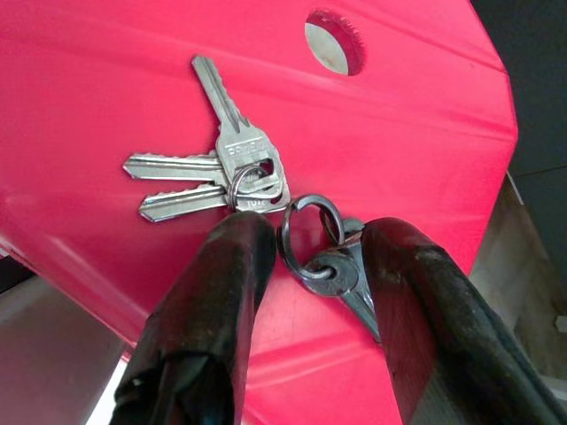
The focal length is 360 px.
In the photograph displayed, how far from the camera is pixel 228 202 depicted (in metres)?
0.109

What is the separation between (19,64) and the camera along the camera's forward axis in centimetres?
9.0

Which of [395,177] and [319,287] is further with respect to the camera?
[395,177]

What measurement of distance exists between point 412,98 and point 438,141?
0.025m

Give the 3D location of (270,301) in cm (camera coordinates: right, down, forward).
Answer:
(-0.3, 2.9, 11.0)

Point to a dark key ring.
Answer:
(310, 232)

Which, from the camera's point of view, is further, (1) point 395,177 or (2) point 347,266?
(1) point 395,177

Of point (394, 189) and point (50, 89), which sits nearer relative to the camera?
point (50, 89)

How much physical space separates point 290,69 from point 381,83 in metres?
0.050

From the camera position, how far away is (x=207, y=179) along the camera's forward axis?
10.7 cm

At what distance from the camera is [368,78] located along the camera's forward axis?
157mm

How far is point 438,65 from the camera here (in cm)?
18.9

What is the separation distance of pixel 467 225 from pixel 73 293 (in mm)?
171

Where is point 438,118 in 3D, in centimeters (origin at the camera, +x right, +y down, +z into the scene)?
(8.1, -4.5, 17.9)

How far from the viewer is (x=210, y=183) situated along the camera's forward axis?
0.108 meters

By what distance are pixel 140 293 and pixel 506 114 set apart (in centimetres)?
23.4

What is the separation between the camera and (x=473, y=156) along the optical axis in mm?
192

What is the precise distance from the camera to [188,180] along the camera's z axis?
10.5 cm
